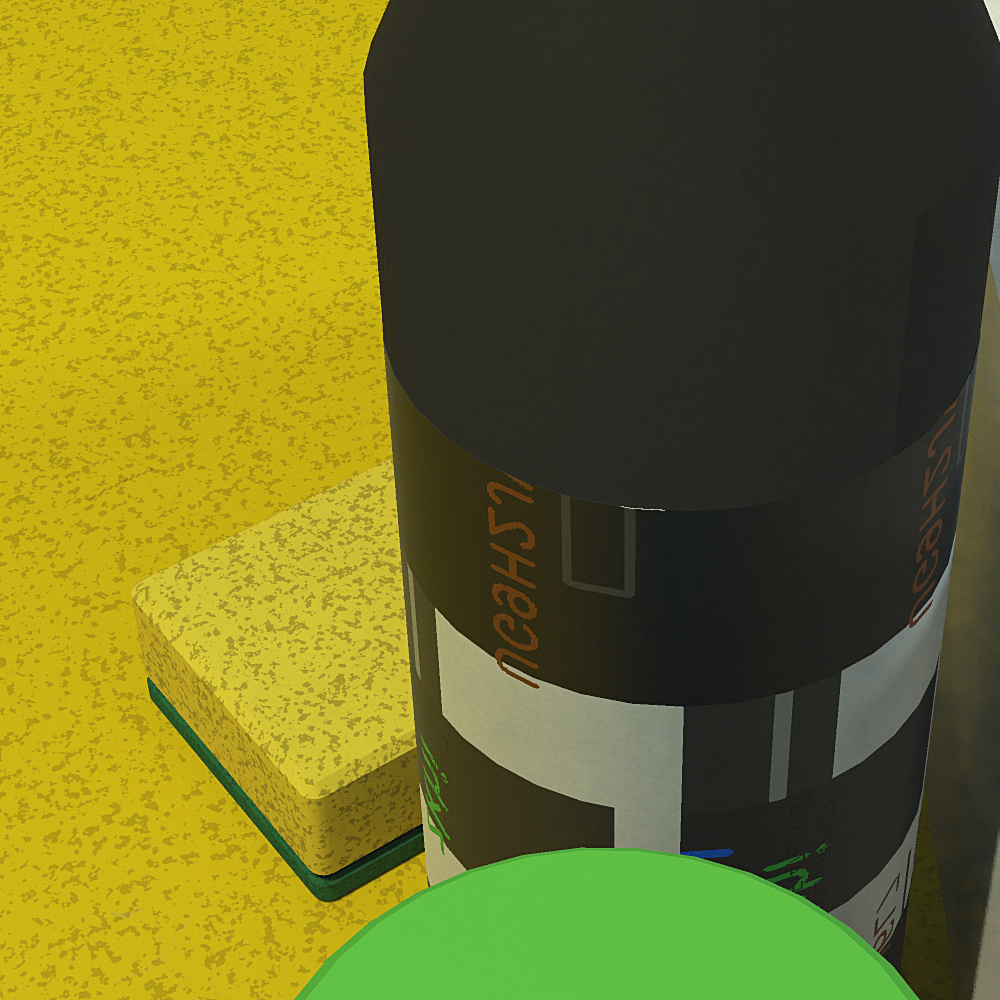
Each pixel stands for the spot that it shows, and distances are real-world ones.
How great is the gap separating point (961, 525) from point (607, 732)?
0.349ft

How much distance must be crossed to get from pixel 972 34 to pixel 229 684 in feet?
0.672

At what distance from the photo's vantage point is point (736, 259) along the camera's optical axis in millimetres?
276

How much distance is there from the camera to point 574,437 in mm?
296

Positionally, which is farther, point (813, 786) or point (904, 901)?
point (904, 901)

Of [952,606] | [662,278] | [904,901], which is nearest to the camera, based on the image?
[662,278]

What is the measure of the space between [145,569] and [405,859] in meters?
0.092

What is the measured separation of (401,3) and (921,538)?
9.4 centimetres

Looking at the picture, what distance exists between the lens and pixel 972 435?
1.314ft

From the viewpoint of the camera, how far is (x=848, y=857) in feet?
1.173

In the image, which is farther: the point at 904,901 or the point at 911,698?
the point at 904,901

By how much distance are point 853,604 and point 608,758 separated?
3.9 centimetres

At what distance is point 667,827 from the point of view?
341mm

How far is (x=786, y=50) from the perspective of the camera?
269 mm

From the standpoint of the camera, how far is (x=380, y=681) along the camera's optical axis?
0.445m

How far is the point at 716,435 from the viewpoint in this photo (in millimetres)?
293

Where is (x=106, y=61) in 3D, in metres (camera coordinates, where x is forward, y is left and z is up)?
(0.641, 0.098, 0.109)

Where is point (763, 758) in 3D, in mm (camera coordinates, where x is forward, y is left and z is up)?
(333, -34, -34)

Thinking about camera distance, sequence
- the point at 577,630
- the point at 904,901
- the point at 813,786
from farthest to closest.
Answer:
the point at 904,901, the point at 813,786, the point at 577,630

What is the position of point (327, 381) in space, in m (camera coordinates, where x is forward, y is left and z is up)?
(0.550, 0.037, 0.025)

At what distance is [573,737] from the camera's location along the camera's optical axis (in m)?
0.333

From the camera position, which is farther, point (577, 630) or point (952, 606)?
point (952, 606)

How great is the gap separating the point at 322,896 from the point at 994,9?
0.190 metres
